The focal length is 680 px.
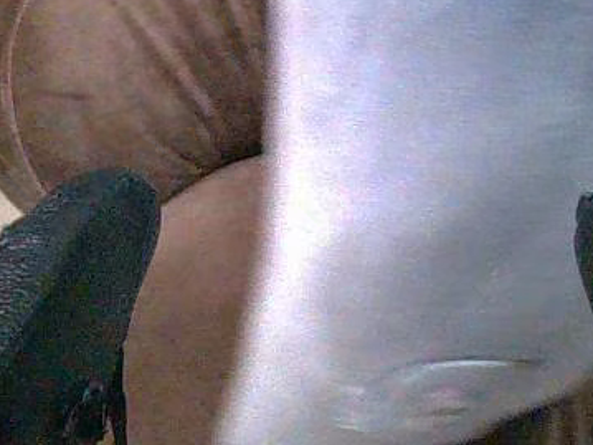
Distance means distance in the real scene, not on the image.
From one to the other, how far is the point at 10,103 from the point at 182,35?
0.184m

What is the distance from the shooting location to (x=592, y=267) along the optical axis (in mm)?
98

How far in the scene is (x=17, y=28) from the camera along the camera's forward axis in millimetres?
638

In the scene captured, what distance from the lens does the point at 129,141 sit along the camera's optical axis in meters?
0.710

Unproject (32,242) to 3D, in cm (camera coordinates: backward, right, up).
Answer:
(-7.4, -2.9, -0.2)

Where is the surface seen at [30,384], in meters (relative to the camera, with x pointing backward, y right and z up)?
(-0.066, -0.025, -0.015)

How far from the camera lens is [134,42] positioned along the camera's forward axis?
0.678 metres

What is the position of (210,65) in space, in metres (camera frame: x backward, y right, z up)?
(-0.719, -0.094, 0.170)

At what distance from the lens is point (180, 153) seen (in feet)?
2.470

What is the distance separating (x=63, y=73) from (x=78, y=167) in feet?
0.322

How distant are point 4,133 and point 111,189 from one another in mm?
632

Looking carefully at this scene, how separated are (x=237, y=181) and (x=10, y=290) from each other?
2.284ft

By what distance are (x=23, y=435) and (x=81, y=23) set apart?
0.652 m

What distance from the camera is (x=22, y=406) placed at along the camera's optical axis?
0.213 ft

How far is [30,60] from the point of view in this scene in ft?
2.103

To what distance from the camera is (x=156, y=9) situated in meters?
0.678

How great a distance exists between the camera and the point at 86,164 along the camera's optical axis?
0.694 metres
